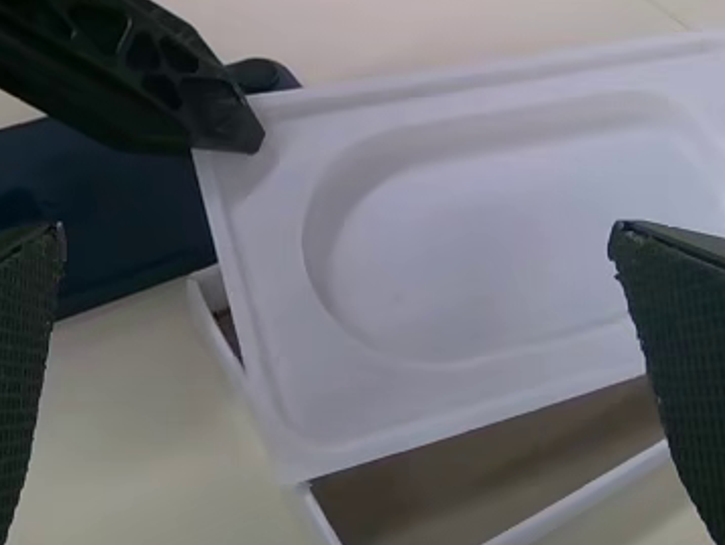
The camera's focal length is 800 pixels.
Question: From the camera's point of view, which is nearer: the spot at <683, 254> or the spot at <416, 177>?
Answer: the spot at <683, 254>

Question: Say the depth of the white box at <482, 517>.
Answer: 183 mm

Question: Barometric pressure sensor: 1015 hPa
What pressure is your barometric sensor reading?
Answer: It is reading 1015 hPa.

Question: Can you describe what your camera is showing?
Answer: A white plastic piece with a rounded recess sits tilted over an open white box on a pale surface, with a dark blue object beside it, a black arm-like part reaching in at the top left and dark gripper fingers at both sides.

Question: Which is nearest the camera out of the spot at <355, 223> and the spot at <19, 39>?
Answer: the spot at <19, 39>

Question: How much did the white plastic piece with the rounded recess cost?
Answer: I can't tell its price from the picture.

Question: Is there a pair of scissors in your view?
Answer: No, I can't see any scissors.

